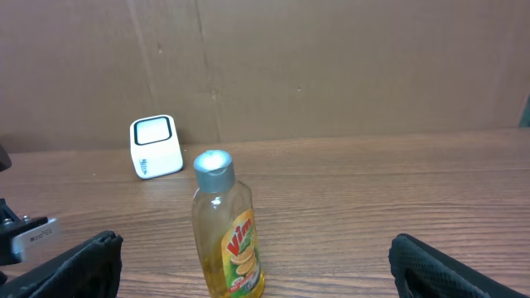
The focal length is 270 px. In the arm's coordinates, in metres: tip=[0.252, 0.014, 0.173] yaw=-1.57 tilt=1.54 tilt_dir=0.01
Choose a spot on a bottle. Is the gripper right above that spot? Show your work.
Bottle: at (225, 233)
Spot straight below the gripper: below the picture
Error right in the picture ≈ -0.039 m
Error up in the picture ≈ 0.097 m
Picture right, in the arm's axes = (cos(yaw), sin(yaw)) = (cos(-1.57), sin(-1.57)) = (0.001, -1.000)
Picture up, in the arm's axes = (-sin(yaw), cos(yaw)) = (1.000, 0.001)
Move = error right * picture right + error up * picture up = -0.039 * (0.001, -1.000) + 0.097 * (1.000, 0.001) = (0.097, 0.039) m
Target = tip + move = (0.252, 0.014) + (0.097, 0.039) = (0.349, 0.053) m
Length of the move = sqrt(0.097^2 + 0.039^2) = 0.105 m
Lined up (within 0.02 m)? 0.105 >= 0.02, so no
